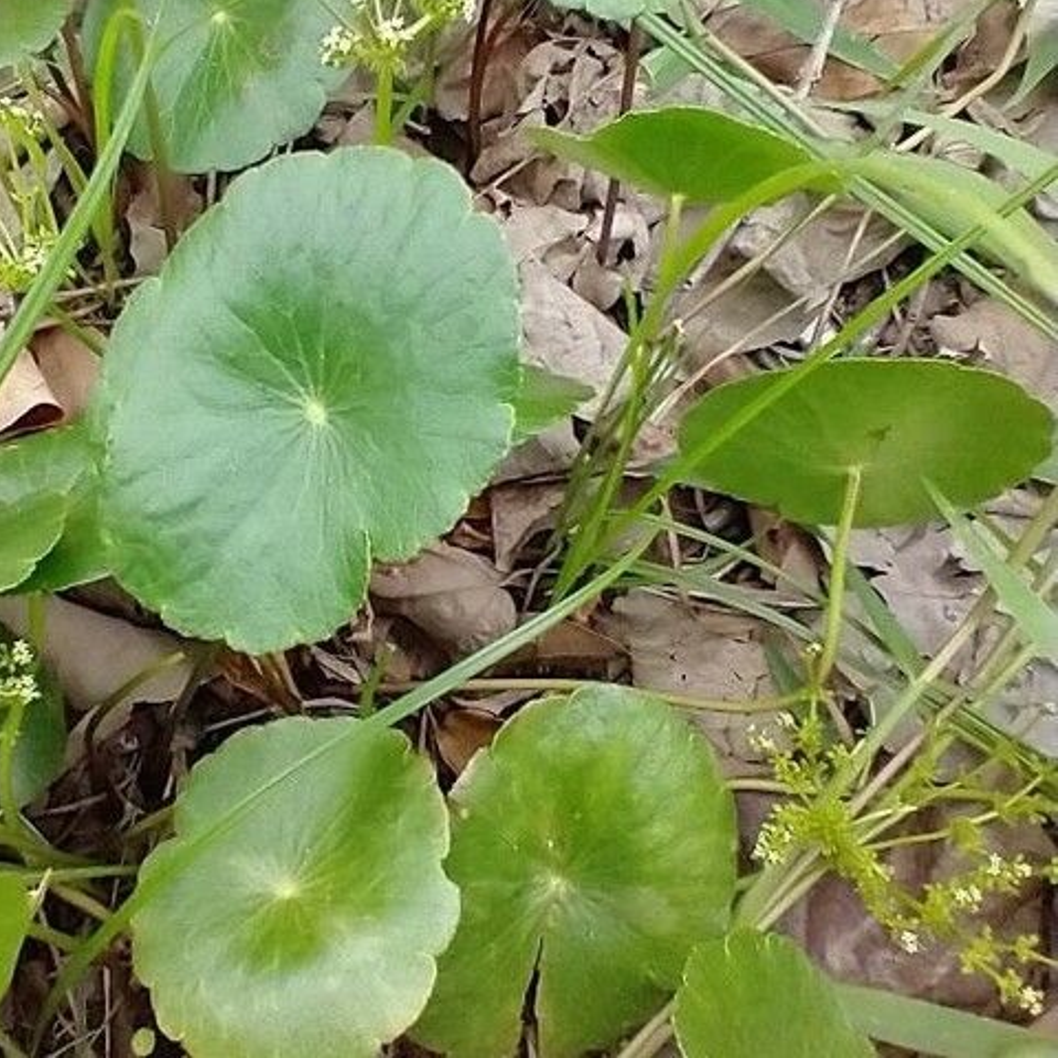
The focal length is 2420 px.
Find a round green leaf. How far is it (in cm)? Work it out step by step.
Pixel: (305, 395)
Endpoints: (173, 624), (437, 162)
Apparent size = √((437 − 173)² + (624 − 162)²) = 532 px
Physical size ≈ 6.1 cm
Distance from the camera = focal length × physical size ÷ apparent size = 2420 × 6.1 ÷ 532 = 27.7 cm
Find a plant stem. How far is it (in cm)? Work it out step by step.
Pixel: (838, 580)
Endpoints: (821, 693), (854, 466)
Apparent size = √((854 − 821)² + (693 − 466)²) = 229 px
Physical size ≈ 2.8 cm
Distance from the camera = focal length × physical size ÷ apparent size = 2420 × 2.8 ÷ 229 = 29.6 cm
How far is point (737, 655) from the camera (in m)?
0.332
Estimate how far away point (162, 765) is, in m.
0.324
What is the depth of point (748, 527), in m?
0.345
